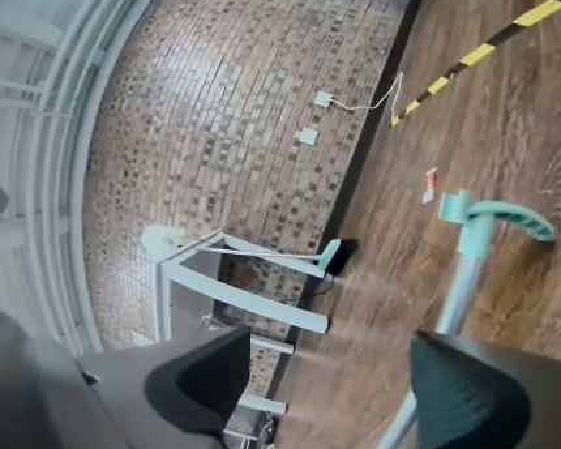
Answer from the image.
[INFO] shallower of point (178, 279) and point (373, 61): point (178, 279)
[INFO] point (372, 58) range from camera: 0.91 m
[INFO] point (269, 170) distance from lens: 1.17 m
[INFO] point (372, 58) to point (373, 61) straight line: 0.03 m
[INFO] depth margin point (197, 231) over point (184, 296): 0.43 m
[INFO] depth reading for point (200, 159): 1.25 m
